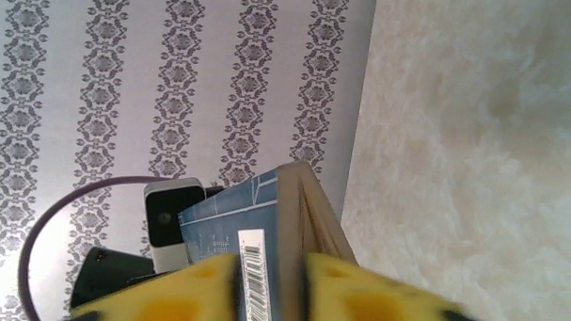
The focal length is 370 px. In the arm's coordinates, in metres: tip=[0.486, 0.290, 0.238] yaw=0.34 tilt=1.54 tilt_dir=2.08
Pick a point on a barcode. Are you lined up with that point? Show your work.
Barcode: pixel (252, 246)
Going straight down, the gripper lands at: (272, 271)
Error right in the picture: about -0.008 m
Error up in the picture: about 0.013 m
Picture right, in the arm's axes = (cos(yaw), sin(yaw)) = (cos(0.34), sin(0.34)) = (0.943, 0.333)
Picture up, in the arm's axes = (-sin(yaw), cos(yaw)) = (-0.333, 0.943)
Move = error right * picture right + error up * picture up = -0.008 * (0.943, 0.333) + 0.013 * (-0.333, 0.943) = (-0.012, 0.010) m
Goal = tip + move = (0.486, 0.290) + (-0.012, 0.010) = (0.474, 0.300) m
Distance to move = sqrt((-0.012)^2 + 0.010^2) = 0.016 m
Lined up (within 0.02 m)? 0.016 < 0.02, so yes
